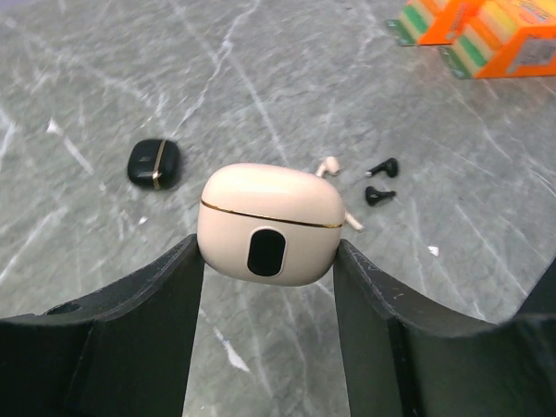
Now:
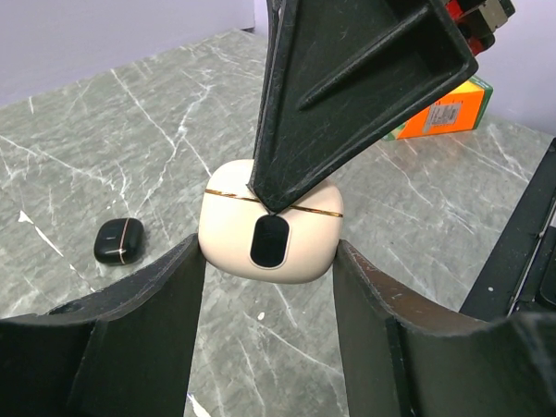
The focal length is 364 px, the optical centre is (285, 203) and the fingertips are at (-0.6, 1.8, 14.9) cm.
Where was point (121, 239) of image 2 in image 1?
[156, 161]
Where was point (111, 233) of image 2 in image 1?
[145, 154]
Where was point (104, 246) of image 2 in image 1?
[137, 168]
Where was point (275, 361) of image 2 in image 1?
[319, 316]
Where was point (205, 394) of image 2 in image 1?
[242, 342]
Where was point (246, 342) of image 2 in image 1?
[289, 291]
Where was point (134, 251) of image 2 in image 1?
[170, 175]
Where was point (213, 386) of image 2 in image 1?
[250, 334]
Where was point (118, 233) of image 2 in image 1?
[153, 155]
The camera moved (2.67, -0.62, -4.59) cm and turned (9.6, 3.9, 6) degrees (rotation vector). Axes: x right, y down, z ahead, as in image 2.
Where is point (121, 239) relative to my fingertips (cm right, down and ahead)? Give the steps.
In image 1: (156, 161)
Lens distortion: small
Corrected for the turn = (156, 161) rotated by (-9.6, -3.9, -6) degrees = (127, 237)
Parallax in x = 127 − 121 = 6 px, too small to triangulate
Depth ≈ 35.4 cm
Right of the camera ≈ -16.1 cm
Down from the camera ≈ 3.5 cm
Offset = (right, down, depth) − fingertips = (-16.1, 3.5, 35.4) − (-0.6, 1.8, 14.9) = (-15.5, 1.7, 20.5) cm
Is that point where the fingertips would close? no
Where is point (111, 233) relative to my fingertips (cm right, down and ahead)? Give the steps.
In image 1: (145, 154)
Lens distortion: small
Corrected for the turn = (145, 154) rotated by (-9.6, -3.9, -6) degrees = (115, 231)
Parallax in x = 115 − 111 = 4 px, too small to triangulate
Depth ≈ 35.8 cm
Right of the camera ≈ -17.3 cm
Down from the camera ≈ 2.9 cm
Offset = (right, down, depth) − fingertips = (-17.3, 2.9, 35.8) − (-0.6, 1.8, 14.9) = (-16.7, 1.1, 20.9) cm
Is that point where the fingertips would close? no
